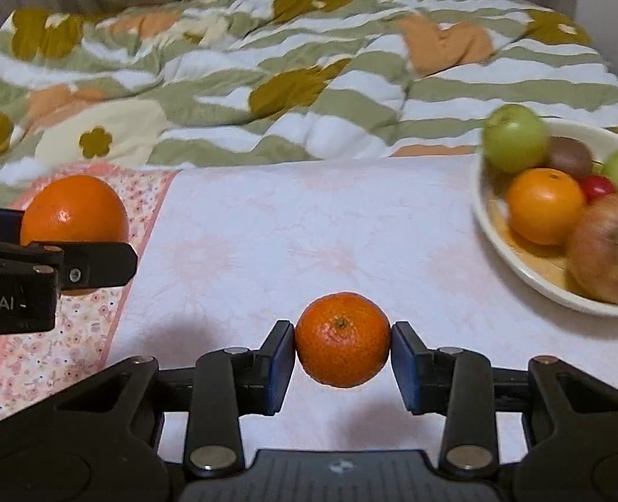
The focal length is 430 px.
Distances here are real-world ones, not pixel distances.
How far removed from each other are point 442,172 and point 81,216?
284 mm

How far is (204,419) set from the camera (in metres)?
0.072

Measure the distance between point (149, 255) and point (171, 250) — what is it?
1.9cm

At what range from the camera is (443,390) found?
96mm

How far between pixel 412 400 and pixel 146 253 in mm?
281

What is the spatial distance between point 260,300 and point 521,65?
2.518 ft

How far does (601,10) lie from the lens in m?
0.884

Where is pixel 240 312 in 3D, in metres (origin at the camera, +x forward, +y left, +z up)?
(0.292, 0.046, -0.041)

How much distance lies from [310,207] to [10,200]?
0.679 m

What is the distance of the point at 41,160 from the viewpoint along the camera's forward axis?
0.707 metres

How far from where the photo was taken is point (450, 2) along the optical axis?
0.993 metres

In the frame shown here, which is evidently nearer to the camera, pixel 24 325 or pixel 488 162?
pixel 24 325

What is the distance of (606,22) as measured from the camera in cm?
87.9

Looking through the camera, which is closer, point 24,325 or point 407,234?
point 24,325

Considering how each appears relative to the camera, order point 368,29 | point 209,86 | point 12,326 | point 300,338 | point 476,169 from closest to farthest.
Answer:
point 12,326 → point 300,338 → point 476,169 → point 209,86 → point 368,29

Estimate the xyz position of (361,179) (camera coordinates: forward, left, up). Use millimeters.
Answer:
(356, -43, 59)

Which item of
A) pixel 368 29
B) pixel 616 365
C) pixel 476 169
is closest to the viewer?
pixel 616 365

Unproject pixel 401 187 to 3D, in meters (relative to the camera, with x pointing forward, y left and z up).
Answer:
(0.344, -0.074, 0.051)

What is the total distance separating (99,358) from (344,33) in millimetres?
853

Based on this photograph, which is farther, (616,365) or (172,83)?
(172,83)

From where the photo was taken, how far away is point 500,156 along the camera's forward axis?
0.286 m

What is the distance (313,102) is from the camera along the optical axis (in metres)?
0.692

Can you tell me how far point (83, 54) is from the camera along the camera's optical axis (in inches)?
34.25
